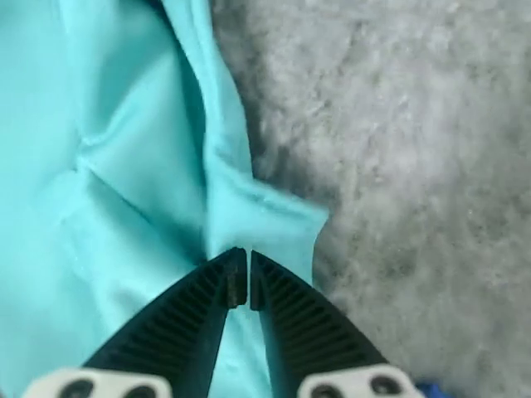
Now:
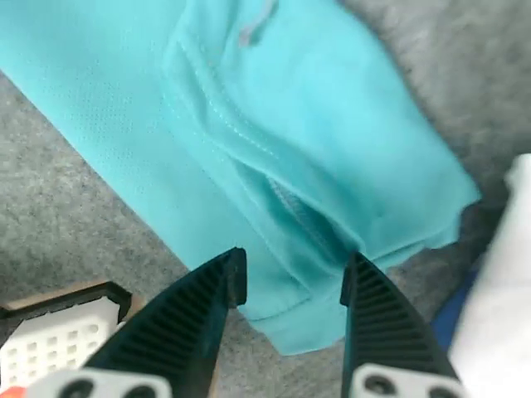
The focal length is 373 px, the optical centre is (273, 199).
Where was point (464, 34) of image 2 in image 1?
[343, 298]
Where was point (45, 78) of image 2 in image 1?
out of view
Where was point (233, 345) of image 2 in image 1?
out of view
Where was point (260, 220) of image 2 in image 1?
hidden
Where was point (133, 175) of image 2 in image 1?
out of view
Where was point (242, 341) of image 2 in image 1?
out of view
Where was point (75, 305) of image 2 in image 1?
out of view
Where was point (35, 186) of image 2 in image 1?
out of view
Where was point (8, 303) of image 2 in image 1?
out of view
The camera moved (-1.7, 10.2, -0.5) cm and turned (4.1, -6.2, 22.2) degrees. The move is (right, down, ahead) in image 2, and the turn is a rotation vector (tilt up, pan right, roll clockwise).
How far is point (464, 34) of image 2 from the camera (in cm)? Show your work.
Same point in image 1: (343, 298)
Lens distortion: small
Without the rotation = (343, 298) rotated by (-4.1, 6.2, -22.2) degrees = (426, 286)
Parallax in y = 286 - 34 = 252 px
Pixels from centre = 286 - 199 = 87 px
Depth = (focal length · move down - pixels from centre · move ahead) / parallax = (373 · 10.2 - 87 · (-0.5)) / 252 = (3804.6 - (-43.5)) / 252 = 3848.1 / 252 = 15.3 cm
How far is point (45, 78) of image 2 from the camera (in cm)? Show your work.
Same point in image 1: out of view, so can't triangulate
Depth ≈ 15.2 cm
